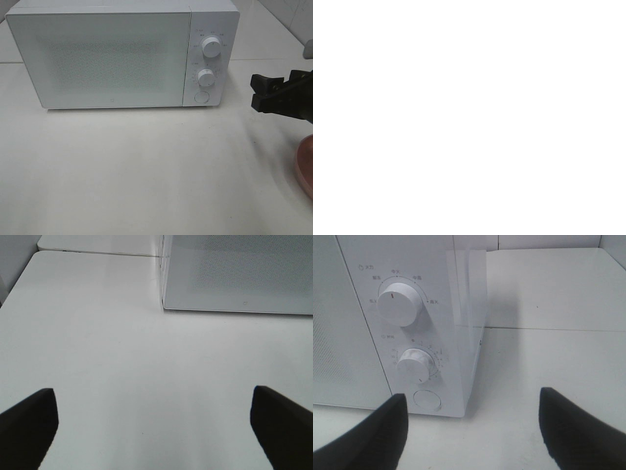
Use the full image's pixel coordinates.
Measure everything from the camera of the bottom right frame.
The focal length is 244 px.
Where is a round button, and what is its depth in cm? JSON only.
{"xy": [426, 400], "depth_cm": 30.5}
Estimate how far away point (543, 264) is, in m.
0.834
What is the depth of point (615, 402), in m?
0.350
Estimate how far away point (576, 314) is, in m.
0.554
